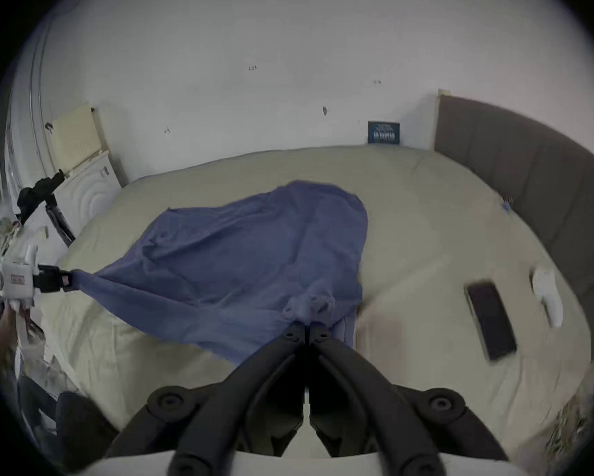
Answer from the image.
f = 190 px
How much extra depth does the point at <217, 88> have over the point at <312, 169>?
Answer: I'd say 12.0 cm.
Is it the point at <459, 213> or the point at <208, 172> that's closer to the camera?
Answer: The closer one is the point at <459, 213>.
Determine whether the point at <243, 173> is located at a distance greater than 55 cm from the camera. True or false?
Answer: true
Which sits further from the lens, the point at <394, 313> or the point at <349, 78>?
Answer: It's the point at <349, 78>.
